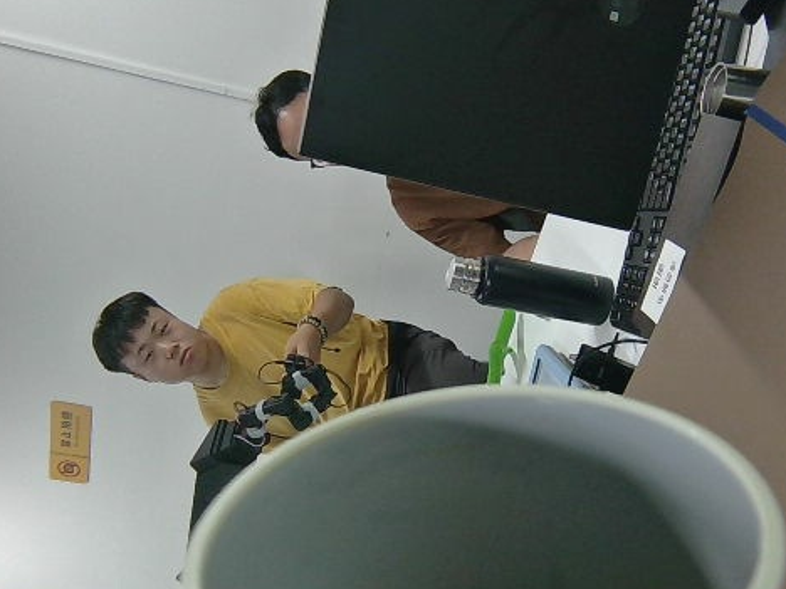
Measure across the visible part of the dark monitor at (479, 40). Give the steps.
Real size ≈ 31.3 cm
Edge pixels: (326, 8), (671, 82)
Size in the image = √((671 − 326)² + (82 − 8)²) = 353 px
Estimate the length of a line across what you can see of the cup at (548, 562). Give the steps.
Real size ≈ 9.0 cm
Edge pixels: (187, 562), (783, 562)
Size in the image = 783 − 187 = 596 px
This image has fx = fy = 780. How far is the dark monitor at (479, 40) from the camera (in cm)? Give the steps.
Depth = focal length × real size ÷ size in the image = 780 × 31.3 ÷ 353 = 69.2 cm
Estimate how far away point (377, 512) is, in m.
0.156
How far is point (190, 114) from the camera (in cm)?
245.8
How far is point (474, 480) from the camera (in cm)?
16.4
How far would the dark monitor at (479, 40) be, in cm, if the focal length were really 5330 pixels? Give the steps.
Depth = focal length × real size ÷ size in the image = 5330 × 31.3 ÷ 353 = 472.6 cm
